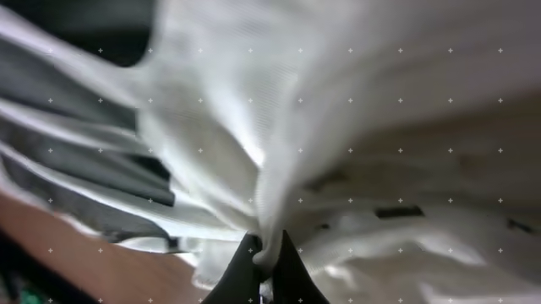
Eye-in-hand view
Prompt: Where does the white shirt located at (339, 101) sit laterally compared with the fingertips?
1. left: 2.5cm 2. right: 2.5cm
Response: 2.

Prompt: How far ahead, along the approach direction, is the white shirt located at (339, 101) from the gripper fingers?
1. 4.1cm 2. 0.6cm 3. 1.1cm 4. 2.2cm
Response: 4.

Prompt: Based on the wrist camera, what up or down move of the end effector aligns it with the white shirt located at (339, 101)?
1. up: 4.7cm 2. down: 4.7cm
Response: 1.

